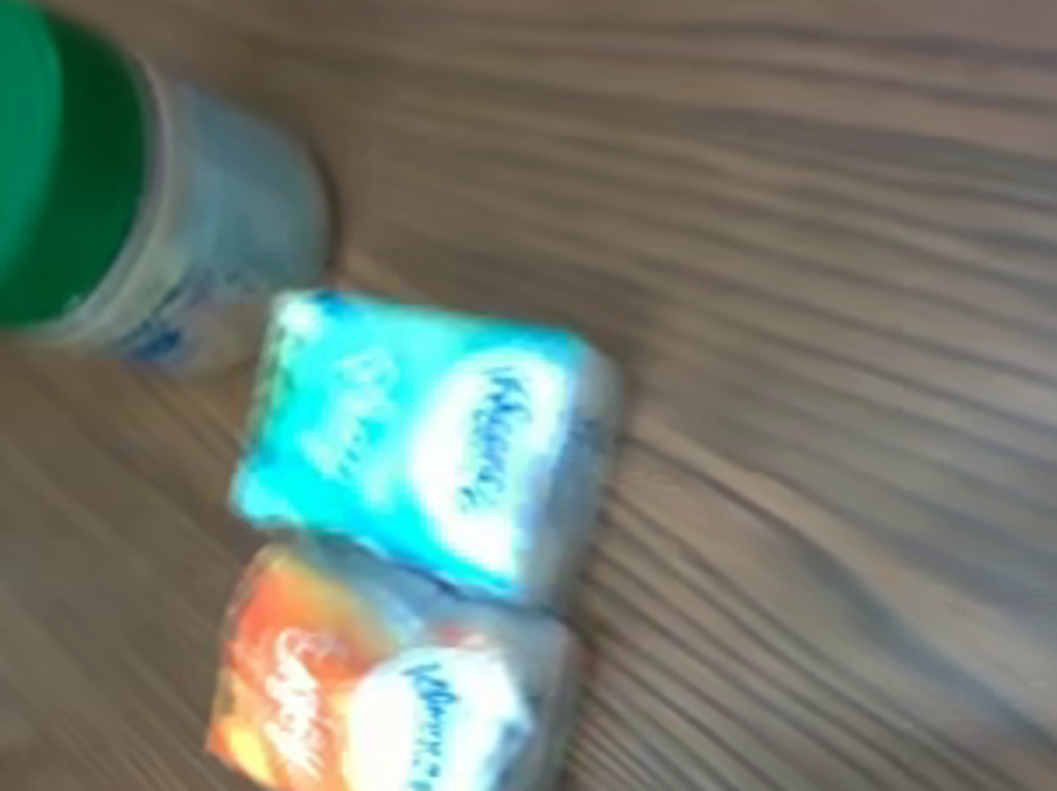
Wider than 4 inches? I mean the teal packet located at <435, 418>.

nope

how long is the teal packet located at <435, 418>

3.0 inches

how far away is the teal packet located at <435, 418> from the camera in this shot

8.5 inches

